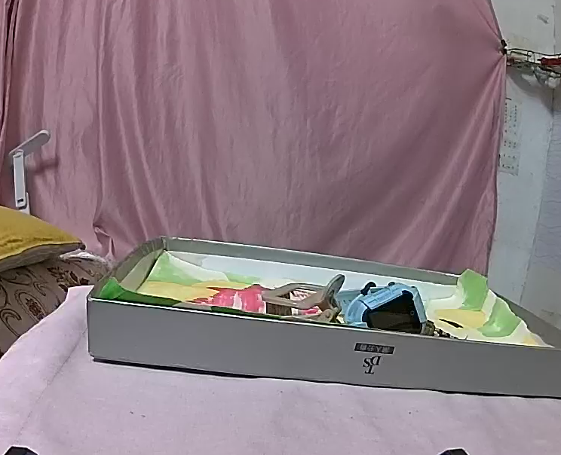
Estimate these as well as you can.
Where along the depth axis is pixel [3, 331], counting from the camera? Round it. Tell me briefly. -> Depth: 0.6 m.
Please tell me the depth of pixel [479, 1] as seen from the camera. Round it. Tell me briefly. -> Around 1.4 m.
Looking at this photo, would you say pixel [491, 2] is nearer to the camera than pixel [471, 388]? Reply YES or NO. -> NO
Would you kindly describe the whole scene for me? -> A shallow grey box lid or tray sits on a pale pink cloth, holding colourfully painted paper and a few small items, including a light blue one. A pink curtain hangs behind it, with a yellow cushion to the left and a pale wall to the right.
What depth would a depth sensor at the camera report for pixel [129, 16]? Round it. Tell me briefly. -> Approximately 1.3 m.
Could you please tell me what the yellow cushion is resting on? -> It is resting on a brownish patterned fabric item, at the left of the photo.
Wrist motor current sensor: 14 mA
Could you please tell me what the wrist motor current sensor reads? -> It reads 14 mA.
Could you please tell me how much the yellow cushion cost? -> I'm sorry, but the photo can't show what the cushion cost.
